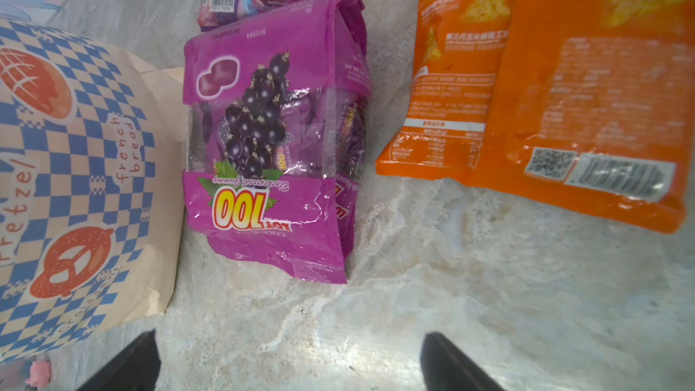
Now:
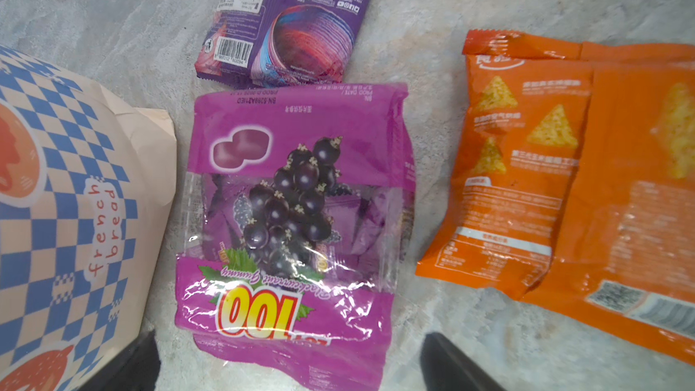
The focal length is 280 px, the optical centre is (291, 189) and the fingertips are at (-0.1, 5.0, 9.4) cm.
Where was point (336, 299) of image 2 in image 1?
[293, 190]
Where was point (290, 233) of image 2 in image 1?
[256, 140]
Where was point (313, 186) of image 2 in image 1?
[270, 98]
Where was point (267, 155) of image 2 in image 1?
[236, 79]
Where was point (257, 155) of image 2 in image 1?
[230, 80]
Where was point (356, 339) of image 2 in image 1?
[309, 222]
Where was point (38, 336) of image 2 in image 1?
[84, 213]
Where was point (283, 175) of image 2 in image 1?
[248, 93]
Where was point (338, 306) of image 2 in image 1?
[295, 195]
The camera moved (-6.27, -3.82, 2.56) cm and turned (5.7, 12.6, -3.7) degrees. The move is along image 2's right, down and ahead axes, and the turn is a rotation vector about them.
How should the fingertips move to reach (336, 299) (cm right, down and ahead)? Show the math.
In image 1: (293, 190)
Lens distortion: small
Without the rotation = (293, 190) rotated by (-5.7, -12.6, 3.7) degrees = (229, 216)
Parallax in x = 229 - 336 = -107 px
Pixels from centre = 229 - 291 = -62 px
Depth = (focal length * move right - pixels from centre * move ahead) / parallax = (280 * (-6.27) - (-62) * 2.56) / (-107) = (-1755.6 - (-158.72)) / (-107) = -1596.88 / (-107) = 14.9 cm
Right of the camera ~ 2.5 cm
Down from the camera ~ 5.5 cm
Offset = (right, down, depth) - fingertips = (2.5, 5.5, 14.9) - (-0.1, 5.0, 9.4) = (2.6, 0.5, 5.5) cm
Between the fingers? no
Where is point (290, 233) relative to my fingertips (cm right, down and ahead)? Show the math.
In image 1: (256, 140)
Lens distortion: small
Without the rotation = (256, 140) rotated by (-5.7, -12.6, 3.7) degrees = (194, 162)
Parallax in x = 194 - 290 = -96 px
Pixels from centre = 194 - 291 = -97 px
Depth = (focal length * move right - pixels from centre * move ahead) / parallax = (280 * (-6.27) - (-97) * 2.56) / (-96) = (-1755.6 - (-248.32)) / (-96) = -1507.28 / (-96) = 15.7 cm
Right of the camera ~ 0.0 cm
Down from the camera ~ 2.3 cm
Offset = (right, down, depth) - fingertips = (0.0, 2.3, 15.7) - (-0.1, 5.0, 9.4) = (0.1, -2.7, 6.3) cm
Between the fingers? no
